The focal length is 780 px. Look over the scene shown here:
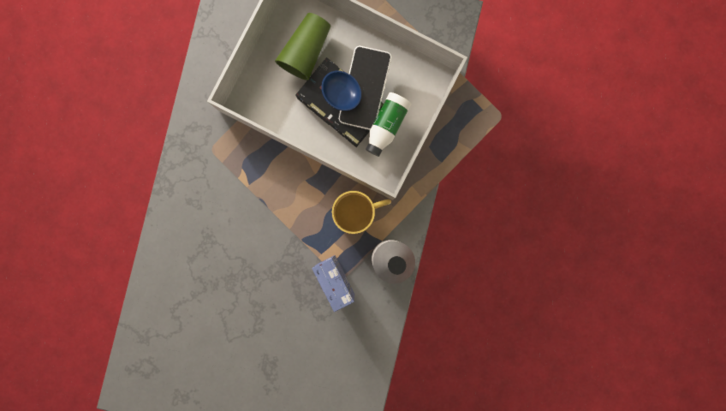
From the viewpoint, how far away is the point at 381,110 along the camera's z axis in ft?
4.886

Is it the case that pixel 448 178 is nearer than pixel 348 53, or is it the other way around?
pixel 348 53

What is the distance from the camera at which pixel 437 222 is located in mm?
2435

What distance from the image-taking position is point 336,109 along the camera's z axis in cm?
147.5

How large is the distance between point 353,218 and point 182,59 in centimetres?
113.5

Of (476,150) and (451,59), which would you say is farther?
(476,150)

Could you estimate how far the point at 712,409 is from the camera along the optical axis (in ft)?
7.941

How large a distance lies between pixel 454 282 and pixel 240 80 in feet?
3.655

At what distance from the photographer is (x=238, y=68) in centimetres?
155.3

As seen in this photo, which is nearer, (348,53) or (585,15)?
(348,53)

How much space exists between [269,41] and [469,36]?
0.411m

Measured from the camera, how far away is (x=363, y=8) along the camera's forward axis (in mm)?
1488

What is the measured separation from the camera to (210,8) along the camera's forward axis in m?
1.599

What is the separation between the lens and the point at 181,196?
1.587 metres

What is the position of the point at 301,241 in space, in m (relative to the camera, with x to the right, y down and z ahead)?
(-0.125, 0.074, 1.585)

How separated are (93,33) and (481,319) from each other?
151.2 centimetres

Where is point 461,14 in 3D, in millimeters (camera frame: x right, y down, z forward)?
(202, -393, 1600)
